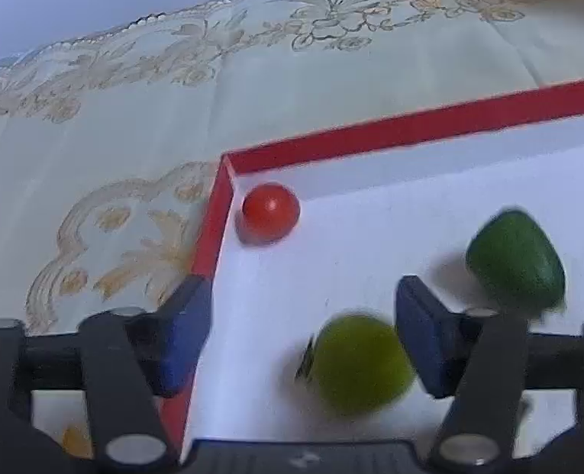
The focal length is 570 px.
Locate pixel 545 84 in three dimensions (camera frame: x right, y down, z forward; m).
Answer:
(0.152, -0.087, 0.306)

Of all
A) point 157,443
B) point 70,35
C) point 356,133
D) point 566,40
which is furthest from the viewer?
point 70,35

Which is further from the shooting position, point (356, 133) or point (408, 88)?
point (408, 88)

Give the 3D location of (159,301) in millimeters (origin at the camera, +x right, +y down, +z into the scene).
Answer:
(-60, 31, 255)

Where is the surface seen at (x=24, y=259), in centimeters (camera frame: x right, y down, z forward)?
(-15.5, 1.7, 30.5)

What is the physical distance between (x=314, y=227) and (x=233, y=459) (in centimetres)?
20.2

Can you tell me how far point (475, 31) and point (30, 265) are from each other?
0.33 meters

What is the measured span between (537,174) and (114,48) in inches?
17.10

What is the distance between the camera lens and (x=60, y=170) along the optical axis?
371 mm

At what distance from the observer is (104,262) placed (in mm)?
286

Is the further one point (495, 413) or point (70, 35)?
point (70, 35)

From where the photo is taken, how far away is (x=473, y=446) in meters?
0.07

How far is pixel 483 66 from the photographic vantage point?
0.34m

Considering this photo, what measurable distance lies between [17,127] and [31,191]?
12.0 centimetres

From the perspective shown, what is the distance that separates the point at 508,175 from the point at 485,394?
197 mm

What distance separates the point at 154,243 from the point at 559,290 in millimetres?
194

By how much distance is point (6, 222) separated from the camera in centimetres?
33.8

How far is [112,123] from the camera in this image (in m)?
0.40

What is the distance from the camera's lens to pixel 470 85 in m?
0.32

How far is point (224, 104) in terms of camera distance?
37.8 cm

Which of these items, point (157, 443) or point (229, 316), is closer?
point (157, 443)

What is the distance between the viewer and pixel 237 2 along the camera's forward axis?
535 mm

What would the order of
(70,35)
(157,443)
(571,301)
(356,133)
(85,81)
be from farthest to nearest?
(70,35)
(85,81)
(356,133)
(571,301)
(157,443)
